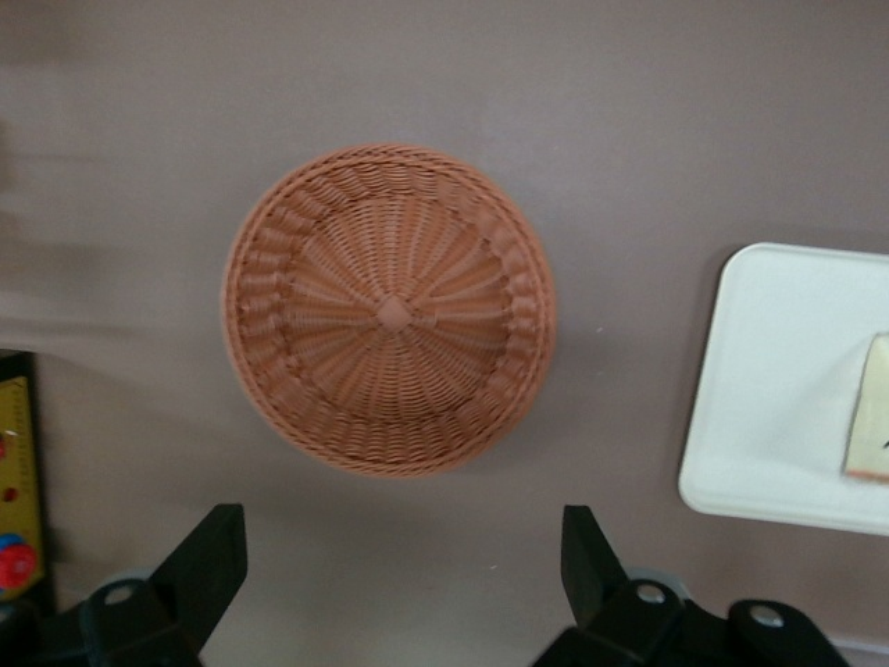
Operator: Check whether the end effector's approach axis comes within 30 millimeters of the basket seen at [388, 307]. Reply YES or NO.
Robot: NO
Operator: What is the remaining forward travel for the fingers to reach the basket seen at [388, 307]? Tell me briefly.
Robot: The axial distance from the jaws to the basket seen at [388, 307] is 359 millimeters.
